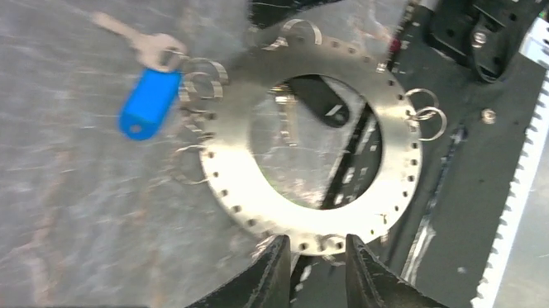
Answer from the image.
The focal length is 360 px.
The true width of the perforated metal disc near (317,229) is 5.2 inches.
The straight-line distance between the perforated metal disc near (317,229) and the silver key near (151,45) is 5.7 inches.
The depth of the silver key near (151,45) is 8.2 inches.
